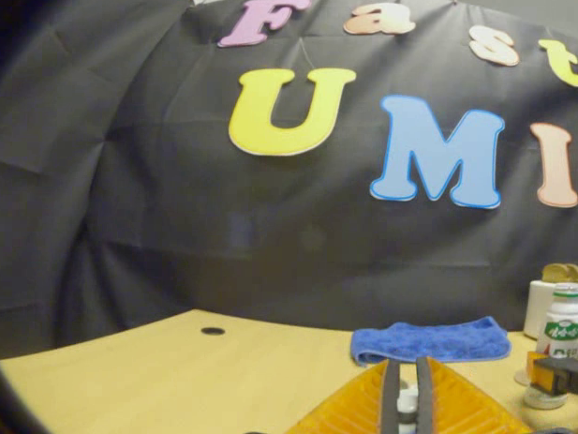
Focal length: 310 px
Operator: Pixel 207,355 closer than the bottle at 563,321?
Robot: No
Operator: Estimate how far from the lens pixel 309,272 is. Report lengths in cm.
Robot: Around 74.0 cm
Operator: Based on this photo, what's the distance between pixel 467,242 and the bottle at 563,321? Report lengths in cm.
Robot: Around 47.2 cm
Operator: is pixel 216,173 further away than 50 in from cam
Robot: No
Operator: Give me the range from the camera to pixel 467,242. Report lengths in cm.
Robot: Around 66.4 cm
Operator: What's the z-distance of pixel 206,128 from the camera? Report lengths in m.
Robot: Around 0.813 m
